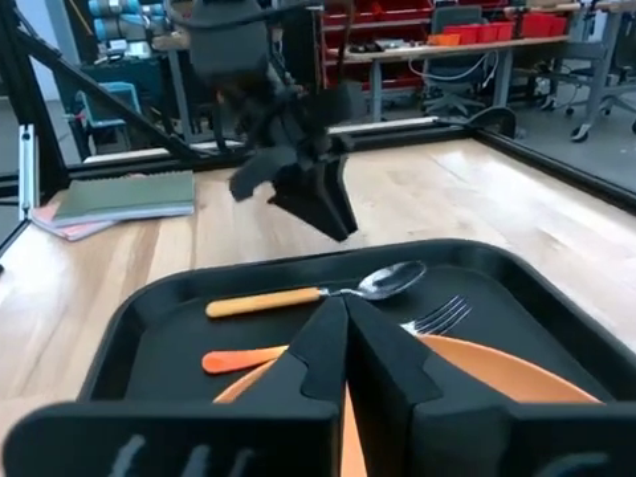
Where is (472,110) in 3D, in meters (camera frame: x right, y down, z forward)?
(1.379, -1.146, 3.885)

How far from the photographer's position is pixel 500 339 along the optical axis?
31.8 cm

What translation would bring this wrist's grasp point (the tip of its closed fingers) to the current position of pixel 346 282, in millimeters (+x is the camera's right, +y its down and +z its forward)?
(20, 22, 285)

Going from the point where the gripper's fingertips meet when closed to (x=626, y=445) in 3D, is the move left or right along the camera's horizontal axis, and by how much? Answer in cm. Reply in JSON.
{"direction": "right", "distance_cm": 2.0}

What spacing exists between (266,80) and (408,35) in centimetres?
421.0

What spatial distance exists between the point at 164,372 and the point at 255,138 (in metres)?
0.208

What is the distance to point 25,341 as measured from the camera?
0.344 metres

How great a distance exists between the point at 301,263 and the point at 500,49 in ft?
11.653

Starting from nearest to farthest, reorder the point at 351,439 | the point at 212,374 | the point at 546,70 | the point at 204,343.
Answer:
the point at 351,439 → the point at 212,374 → the point at 204,343 → the point at 546,70

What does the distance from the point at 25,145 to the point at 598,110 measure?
3.805 metres

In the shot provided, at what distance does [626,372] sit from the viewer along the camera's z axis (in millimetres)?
263

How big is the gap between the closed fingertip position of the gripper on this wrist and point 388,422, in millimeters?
43

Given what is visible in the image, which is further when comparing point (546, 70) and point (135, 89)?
point (546, 70)

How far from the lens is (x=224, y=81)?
1.143 ft

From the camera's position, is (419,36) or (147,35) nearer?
(147,35)

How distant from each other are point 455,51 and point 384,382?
11.533ft

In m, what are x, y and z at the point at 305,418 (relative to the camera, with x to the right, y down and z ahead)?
(-0.001, 0.015, 0.035)

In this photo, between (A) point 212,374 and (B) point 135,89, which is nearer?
(A) point 212,374

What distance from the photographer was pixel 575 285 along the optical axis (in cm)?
37.4

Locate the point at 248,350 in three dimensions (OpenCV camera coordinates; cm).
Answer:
(-5.2, 8.3, 31.5)

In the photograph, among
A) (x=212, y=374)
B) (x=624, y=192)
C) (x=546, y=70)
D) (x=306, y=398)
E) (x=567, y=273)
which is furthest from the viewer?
(x=546, y=70)

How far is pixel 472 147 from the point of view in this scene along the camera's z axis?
723mm

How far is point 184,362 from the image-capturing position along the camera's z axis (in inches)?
12.23

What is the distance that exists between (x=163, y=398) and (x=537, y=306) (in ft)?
0.926

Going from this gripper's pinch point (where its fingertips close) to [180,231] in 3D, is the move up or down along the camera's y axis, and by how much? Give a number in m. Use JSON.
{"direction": "up", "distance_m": 0.027}

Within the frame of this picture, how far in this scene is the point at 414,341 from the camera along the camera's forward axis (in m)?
0.079

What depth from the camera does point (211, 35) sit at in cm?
31.2
